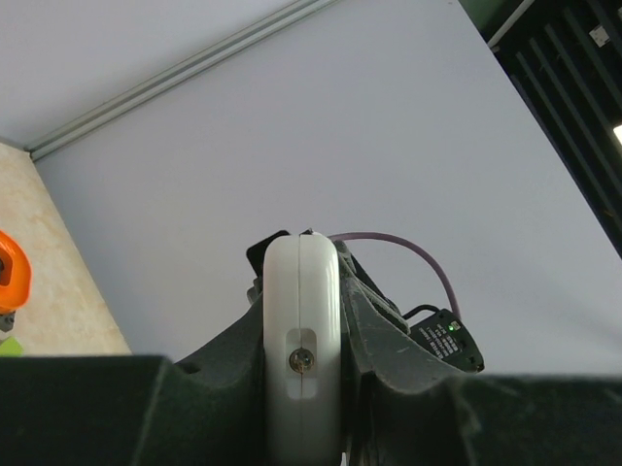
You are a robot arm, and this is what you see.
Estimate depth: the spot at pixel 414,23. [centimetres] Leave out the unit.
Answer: 88.2
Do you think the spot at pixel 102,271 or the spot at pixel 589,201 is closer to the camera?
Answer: spot at pixel 102,271
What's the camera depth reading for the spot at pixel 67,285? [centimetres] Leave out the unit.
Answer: 70.3
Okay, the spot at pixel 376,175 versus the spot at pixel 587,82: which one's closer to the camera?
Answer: spot at pixel 376,175
